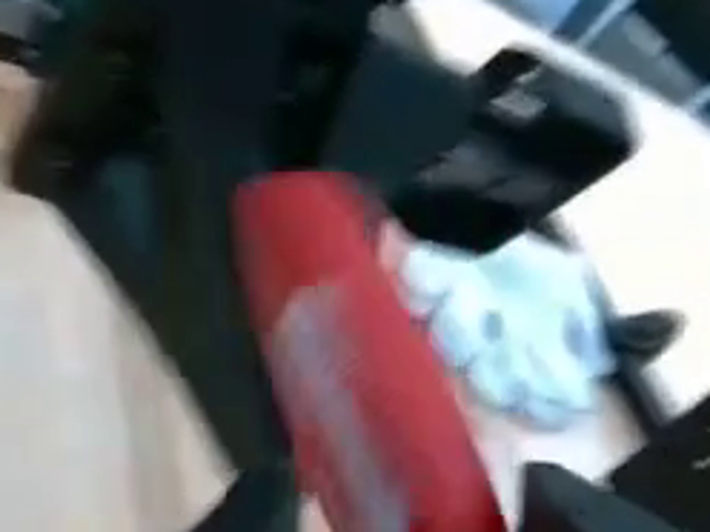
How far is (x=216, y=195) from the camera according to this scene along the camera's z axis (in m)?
0.147

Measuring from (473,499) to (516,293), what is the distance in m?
0.452

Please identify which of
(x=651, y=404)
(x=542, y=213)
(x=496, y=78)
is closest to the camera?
(x=496, y=78)

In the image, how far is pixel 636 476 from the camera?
0.435 meters

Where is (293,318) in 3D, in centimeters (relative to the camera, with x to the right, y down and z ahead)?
(-0.8, 0.7, 12.2)

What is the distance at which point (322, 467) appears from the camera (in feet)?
0.367

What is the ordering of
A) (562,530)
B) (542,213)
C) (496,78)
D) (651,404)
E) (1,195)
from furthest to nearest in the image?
(651,404) → (1,195) → (542,213) → (496,78) → (562,530)

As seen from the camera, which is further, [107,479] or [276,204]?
[107,479]

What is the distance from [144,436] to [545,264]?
32.5 cm

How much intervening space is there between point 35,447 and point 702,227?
0.836 m

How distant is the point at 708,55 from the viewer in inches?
155.78

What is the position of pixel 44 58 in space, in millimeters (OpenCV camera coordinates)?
(-53, -35, 159)

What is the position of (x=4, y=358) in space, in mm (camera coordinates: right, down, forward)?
(-121, 32, 315)

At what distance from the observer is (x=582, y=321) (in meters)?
0.571

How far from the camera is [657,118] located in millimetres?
1225

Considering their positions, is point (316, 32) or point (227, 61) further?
point (316, 32)

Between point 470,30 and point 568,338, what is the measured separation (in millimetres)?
585

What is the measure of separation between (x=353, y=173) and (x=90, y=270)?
235 mm

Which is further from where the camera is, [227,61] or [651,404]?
[651,404]

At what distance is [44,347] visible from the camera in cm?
33.0

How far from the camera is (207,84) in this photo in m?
0.146

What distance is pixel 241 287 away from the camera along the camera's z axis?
140mm

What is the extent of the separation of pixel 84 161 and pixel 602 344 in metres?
0.466
